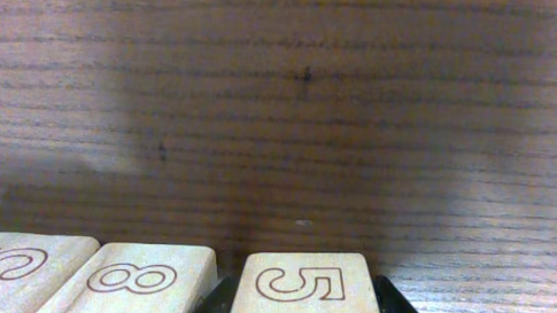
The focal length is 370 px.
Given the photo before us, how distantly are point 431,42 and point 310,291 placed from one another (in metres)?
0.059

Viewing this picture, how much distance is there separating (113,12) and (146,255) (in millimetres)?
56

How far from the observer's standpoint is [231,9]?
8.0cm

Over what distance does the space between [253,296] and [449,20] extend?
72 mm

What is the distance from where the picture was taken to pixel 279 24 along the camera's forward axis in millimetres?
80

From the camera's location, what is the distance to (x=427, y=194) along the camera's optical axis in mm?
88

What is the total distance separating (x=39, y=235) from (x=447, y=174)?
0.339 ft

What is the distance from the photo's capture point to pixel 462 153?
8.5 cm

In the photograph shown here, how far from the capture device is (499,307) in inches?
3.78

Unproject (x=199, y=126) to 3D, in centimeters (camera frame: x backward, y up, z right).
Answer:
(-8.8, 0.7, -1.8)

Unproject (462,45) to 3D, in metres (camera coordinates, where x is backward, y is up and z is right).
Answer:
(-0.078, 0.024, 0.039)

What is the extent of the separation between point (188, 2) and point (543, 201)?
0.094m

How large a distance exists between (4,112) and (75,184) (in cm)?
2.3

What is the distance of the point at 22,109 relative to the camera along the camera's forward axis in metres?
0.090

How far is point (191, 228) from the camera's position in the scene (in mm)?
96

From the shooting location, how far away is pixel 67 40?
0.278ft

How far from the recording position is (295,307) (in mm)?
75

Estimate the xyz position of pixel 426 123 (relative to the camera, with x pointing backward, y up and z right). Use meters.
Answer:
(-0.084, 0.008, 0.034)
